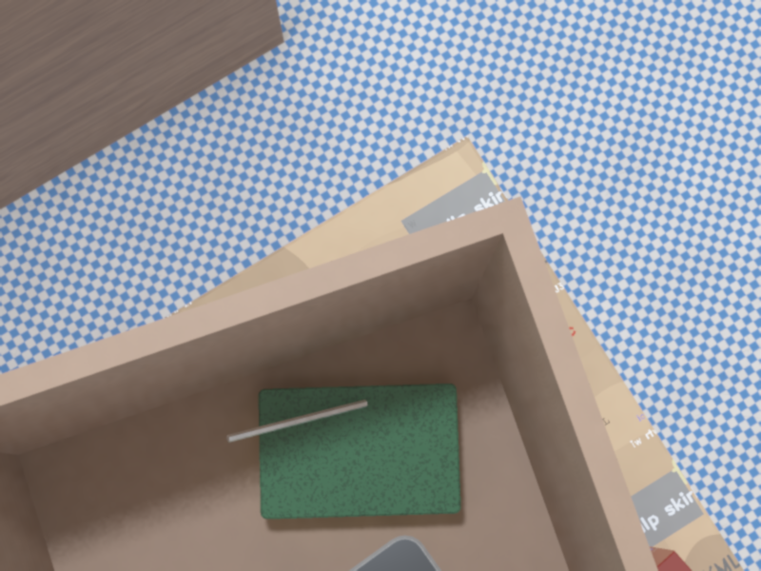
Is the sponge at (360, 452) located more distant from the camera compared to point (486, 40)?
No

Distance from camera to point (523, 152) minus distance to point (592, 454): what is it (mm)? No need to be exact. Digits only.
924

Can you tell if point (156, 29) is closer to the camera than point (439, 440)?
No

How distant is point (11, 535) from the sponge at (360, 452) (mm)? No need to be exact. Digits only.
192

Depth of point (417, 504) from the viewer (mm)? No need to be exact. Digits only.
837

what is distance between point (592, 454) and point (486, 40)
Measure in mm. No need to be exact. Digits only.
997

